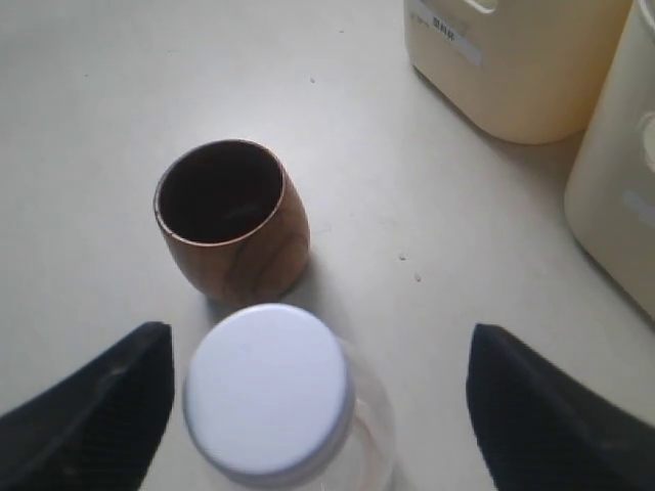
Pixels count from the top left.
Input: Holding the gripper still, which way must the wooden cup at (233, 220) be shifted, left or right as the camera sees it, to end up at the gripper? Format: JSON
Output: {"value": "right"}
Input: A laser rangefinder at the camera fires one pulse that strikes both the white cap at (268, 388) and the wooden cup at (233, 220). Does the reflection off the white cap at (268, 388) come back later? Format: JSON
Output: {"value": "no"}
